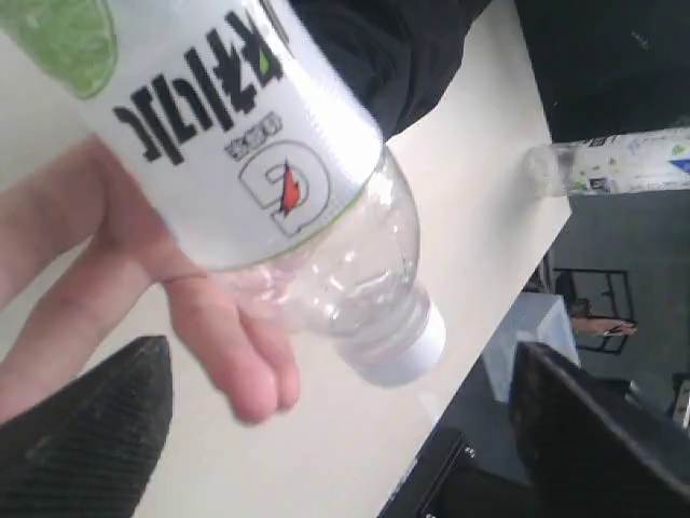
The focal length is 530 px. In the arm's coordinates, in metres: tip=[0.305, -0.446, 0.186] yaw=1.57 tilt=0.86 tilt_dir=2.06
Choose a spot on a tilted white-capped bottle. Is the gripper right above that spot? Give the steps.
Tilted white-capped bottle: at (249, 141)
Spot straight below the gripper: (222, 344)
Offset right in the picture ≈ -0.021 m (measured in the arm's xy plane; from this camera angle, the point appears right of the landing spot)
Offset up in the picture ≈ 0.051 m
Picture right, in the arm's axes = (cos(yaw), sin(yaw)) = (cos(1.57), sin(1.57)) = (0.001, 1.000)
Picture up, in the arm's axes = (-sin(yaw), cos(yaw)) = (-1.000, 0.001)
Move = offset right × picture right + offset up × picture up = -0.021 × (0.001, 1.000) + 0.051 × (-1.000, 0.001) = (-0.051, -0.021) m
Goal = tip + move = (0.305, -0.446) + (-0.051, -0.021) = (0.254, -0.467) m
Length of the move = √((-0.051)² + (-0.021)²) = 0.055 m
Lined up (within 0.02 m)? 0.055 ≥ 0.02, so no
